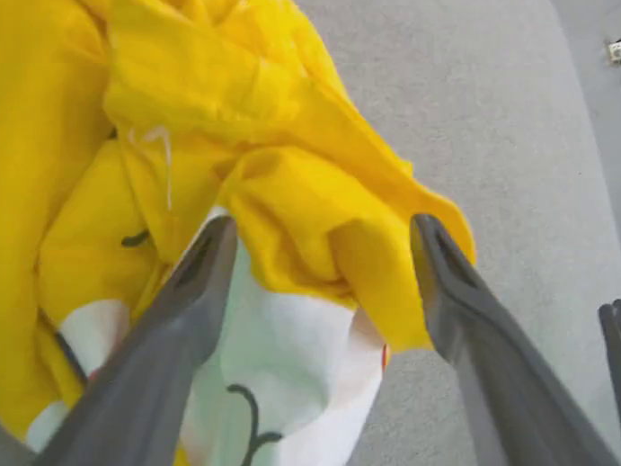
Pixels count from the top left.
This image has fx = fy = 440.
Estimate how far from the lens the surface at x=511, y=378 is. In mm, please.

67mm.

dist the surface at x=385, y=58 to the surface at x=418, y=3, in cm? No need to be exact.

8cm.

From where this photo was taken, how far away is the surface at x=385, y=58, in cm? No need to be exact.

27cm.

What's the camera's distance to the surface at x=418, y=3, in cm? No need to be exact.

30cm.

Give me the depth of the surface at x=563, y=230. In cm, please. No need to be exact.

42cm.

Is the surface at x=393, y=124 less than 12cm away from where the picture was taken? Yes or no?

No.

